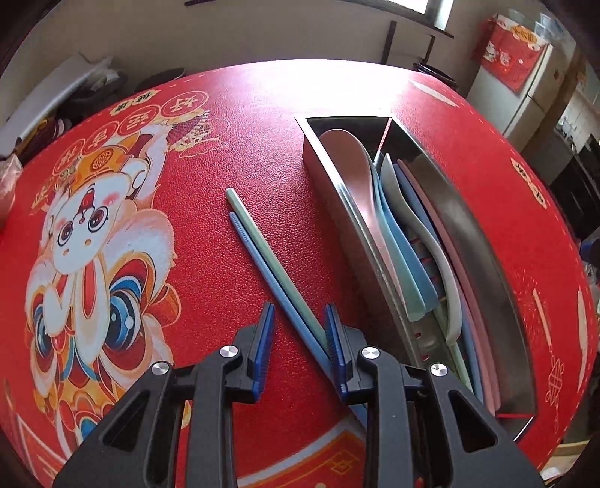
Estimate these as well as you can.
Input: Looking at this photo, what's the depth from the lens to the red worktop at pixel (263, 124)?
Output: 21.6 centimetres
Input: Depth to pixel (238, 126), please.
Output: 21.2 centimetres
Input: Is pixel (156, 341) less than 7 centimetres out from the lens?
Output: No
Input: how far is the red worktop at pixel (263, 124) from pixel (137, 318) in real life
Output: 21.3 centimetres
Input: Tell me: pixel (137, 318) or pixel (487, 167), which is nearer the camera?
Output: Pixel (137, 318)
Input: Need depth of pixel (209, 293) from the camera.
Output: 13.2 centimetres
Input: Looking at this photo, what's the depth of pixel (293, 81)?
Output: 28.0 centimetres
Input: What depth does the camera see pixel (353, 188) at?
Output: 14.8 centimetres
